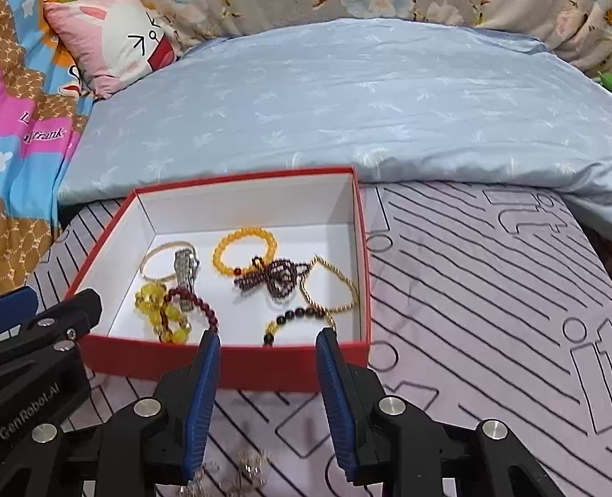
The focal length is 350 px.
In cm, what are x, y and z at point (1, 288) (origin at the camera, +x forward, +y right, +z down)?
(35.7, -43.0, 5.6)

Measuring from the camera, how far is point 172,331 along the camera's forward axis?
27.0 centimetres

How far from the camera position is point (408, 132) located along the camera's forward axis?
41.8 centimetres

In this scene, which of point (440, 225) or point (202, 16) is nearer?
point (440, 225)

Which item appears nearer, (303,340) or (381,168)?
(303,340)

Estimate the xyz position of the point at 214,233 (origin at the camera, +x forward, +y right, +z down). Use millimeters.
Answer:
(365, -98, -17)

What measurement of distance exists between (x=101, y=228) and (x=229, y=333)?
0.257 m

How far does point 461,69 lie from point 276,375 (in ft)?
2.350

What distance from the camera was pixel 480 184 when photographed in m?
0.382

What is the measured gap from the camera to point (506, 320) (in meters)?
0.248

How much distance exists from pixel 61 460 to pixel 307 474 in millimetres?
175

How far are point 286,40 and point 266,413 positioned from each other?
971 mm

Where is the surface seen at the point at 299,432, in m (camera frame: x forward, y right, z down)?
(0.208, -0.002, 0.121)

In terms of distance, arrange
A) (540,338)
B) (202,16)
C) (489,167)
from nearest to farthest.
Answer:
(540,338)
(489,167)
(202,16)

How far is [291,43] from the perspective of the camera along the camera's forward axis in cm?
86.0

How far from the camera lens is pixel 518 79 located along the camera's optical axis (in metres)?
0.609

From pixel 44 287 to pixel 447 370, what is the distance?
0.421 m

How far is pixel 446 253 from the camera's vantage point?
30.8cm

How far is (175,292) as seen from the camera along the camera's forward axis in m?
0.289

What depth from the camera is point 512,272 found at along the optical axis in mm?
281

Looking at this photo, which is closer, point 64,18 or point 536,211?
point 536,211

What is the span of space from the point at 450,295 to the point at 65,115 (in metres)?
0.720

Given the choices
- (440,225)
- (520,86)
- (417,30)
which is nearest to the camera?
(440,225)
